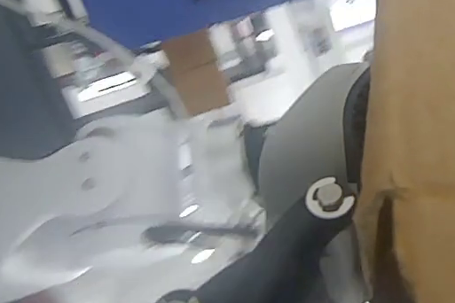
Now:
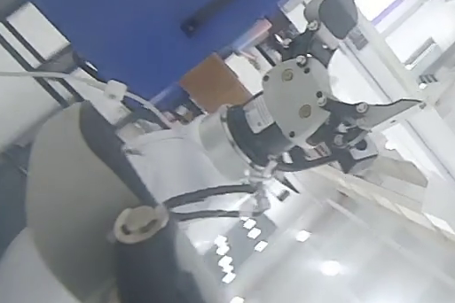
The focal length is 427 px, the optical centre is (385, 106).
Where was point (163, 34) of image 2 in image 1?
out of view
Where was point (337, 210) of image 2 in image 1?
hidden
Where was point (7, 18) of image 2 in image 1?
out of view
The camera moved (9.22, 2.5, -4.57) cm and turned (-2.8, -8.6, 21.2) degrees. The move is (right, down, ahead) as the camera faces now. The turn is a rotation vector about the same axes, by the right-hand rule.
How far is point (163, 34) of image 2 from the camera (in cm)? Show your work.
Same point in image 1: out of view, so can't triangulate
Estimated depth ≈ 65.9 cm
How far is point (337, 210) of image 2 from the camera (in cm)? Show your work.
Same point in image 1: hidden, so can't triangulate
Estimated depth ≈ 740.0 cm
